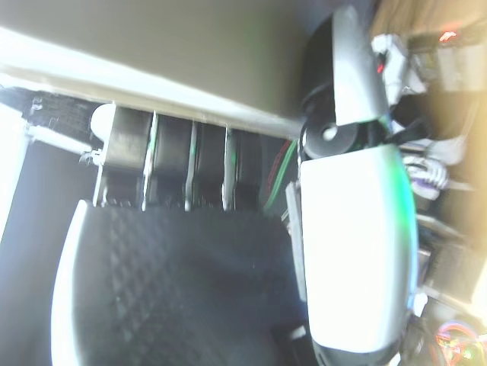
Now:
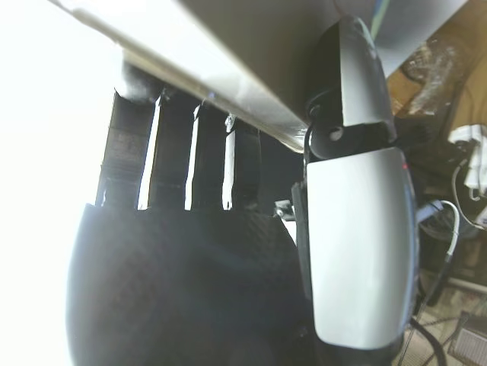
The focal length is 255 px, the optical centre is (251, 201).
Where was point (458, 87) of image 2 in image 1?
out of view
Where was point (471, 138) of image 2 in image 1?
[385, 47]
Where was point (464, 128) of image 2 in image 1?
[380, 36]
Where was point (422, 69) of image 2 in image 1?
out of view
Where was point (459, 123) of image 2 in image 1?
[377, 31]
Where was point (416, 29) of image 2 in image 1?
out of view
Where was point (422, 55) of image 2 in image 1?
out of view
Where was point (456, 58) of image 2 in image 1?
out of view
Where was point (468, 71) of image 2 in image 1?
out of view
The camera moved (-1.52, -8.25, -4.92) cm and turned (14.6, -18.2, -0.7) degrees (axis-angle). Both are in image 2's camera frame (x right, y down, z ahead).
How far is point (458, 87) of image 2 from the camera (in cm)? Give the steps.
In image 1: out of view, so can't triangulate
Estimated depth ≈ 82.0 cm
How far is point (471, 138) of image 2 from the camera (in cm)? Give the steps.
In image 1: (385, 47)
Lens distortion: too large to triangulate
Estimated depth ≈ 67.5 cm
